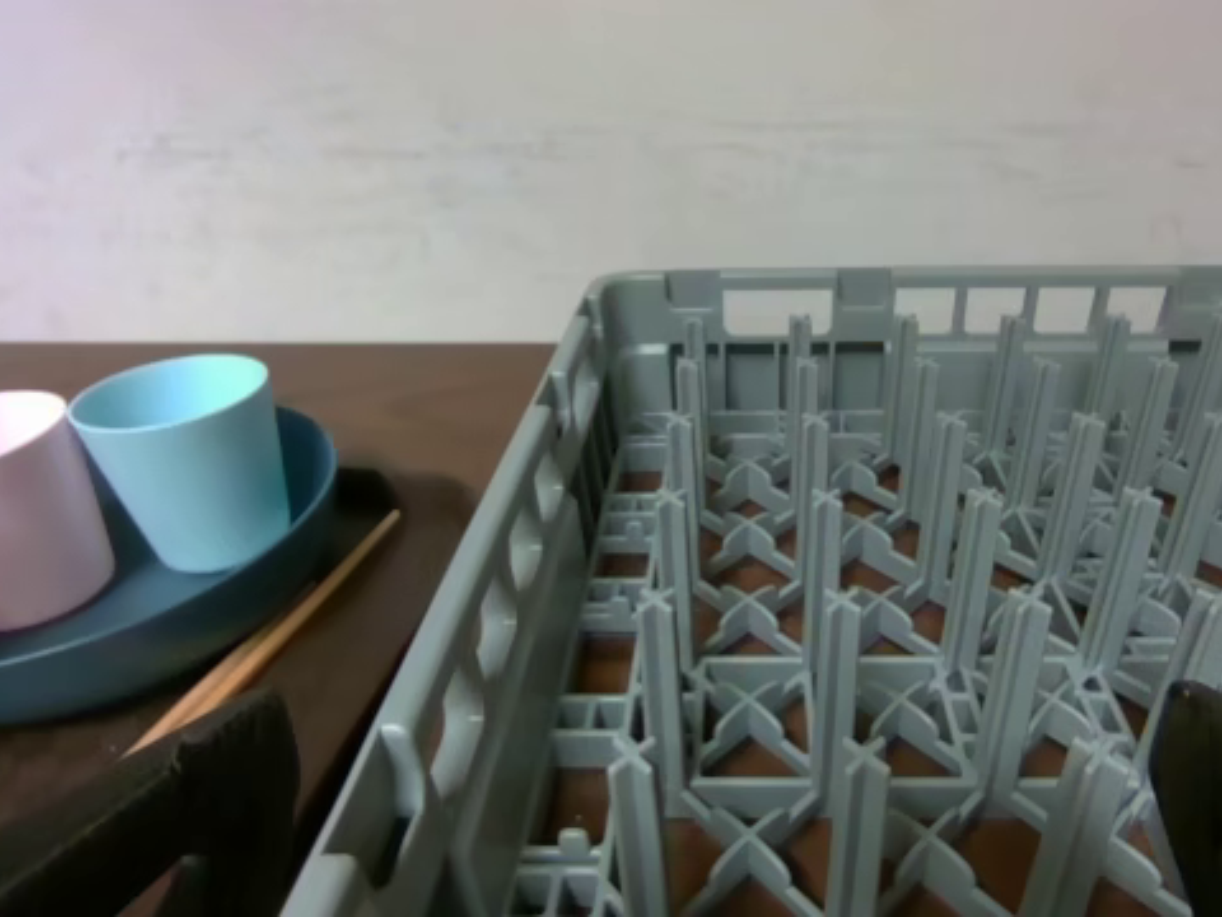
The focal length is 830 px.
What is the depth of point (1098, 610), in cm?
30.6
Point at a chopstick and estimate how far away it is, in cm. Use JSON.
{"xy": [258, 650], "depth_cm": 33.1}
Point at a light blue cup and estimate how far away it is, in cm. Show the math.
Location: (222, 492)
Opposite edges: (163, 363), (198, 571)
Apparent span = sqrt((198 - 163)^2 + (571 - 363)^2) = 211 px
True span: about 9.7 cm
Depth = focal length * true span / apparent span = 830 * 9.7 / 211 = 38.2 cm
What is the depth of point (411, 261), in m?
0.596
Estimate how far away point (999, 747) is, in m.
0.261
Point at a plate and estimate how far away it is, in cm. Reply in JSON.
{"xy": [156, 625], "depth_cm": 28.9}
